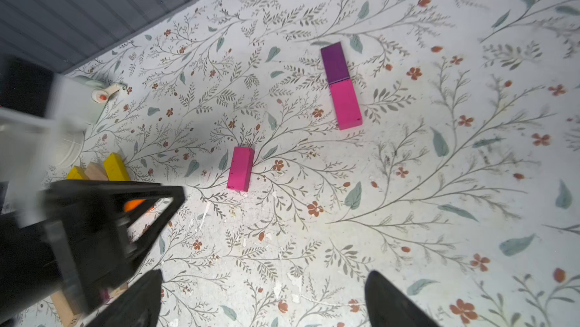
1. What planar move lines the claw up with the purple block at 335,64, no forward motion? Report lengths in inches.
right by 3.9 and up by 2.4
2. Report the depth value at the lone pink block at 239,169. Report lengths in inches.
12.6
3. lateral delta fingertips to the lone pink block at 239,169
Report lengths in inches.
left by 1.5
4. please estimate depth for the purple block at 335,64
Report lengths in inches.
12.3
